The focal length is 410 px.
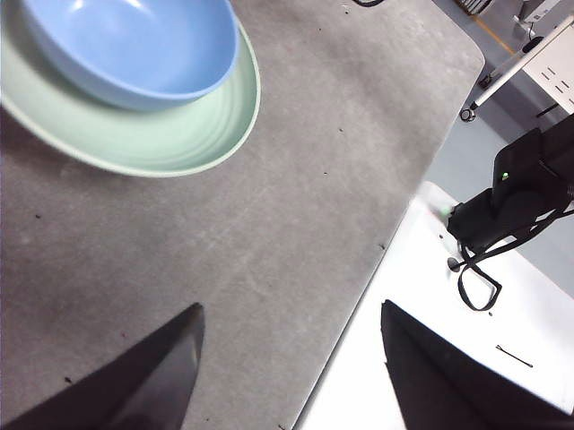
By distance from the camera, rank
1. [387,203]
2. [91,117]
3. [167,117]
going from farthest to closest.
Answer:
[387,203]
[167,117]
[91,117]

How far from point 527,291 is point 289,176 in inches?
13.94

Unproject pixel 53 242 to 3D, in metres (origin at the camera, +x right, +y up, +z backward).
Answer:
(-0.177, -0.020, -0.301)

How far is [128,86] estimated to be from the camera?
0.930 feet

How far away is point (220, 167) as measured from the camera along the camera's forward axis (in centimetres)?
40.0

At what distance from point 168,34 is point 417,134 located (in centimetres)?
37.2

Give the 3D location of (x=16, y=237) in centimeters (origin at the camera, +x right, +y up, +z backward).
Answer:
(-19.7, -1.6, -29.1)

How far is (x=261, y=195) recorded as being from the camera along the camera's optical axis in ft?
1.347

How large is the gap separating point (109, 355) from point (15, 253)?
9.7cm

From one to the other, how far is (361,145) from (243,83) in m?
0.196

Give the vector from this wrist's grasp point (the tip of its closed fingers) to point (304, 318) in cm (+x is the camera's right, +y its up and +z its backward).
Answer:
(0.9, -6.4, -24.6)

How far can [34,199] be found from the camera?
308 mm

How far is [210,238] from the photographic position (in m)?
0.362

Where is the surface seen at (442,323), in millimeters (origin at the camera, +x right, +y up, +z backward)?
(160, -117, -440)

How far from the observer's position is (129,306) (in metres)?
0.305

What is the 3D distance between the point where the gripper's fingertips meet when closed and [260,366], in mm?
229

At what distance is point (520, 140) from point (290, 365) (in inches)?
12.67

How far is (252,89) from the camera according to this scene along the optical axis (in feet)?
1.249

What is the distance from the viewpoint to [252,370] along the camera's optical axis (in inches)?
12.84

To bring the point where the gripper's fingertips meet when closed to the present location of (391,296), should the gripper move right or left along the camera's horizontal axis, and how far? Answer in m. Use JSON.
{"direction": "right", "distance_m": 0.101}

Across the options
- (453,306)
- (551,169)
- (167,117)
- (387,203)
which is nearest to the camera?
(167,117)

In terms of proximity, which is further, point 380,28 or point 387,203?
point 380,28

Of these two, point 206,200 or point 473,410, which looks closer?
point 473,410

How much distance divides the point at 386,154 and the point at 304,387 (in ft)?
1.043

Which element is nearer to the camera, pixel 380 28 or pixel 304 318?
pixel 304 318

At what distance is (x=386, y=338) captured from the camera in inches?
4.48

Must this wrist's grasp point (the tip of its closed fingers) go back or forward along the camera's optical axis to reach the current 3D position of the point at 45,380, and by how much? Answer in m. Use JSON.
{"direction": "forward", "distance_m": 0.139}
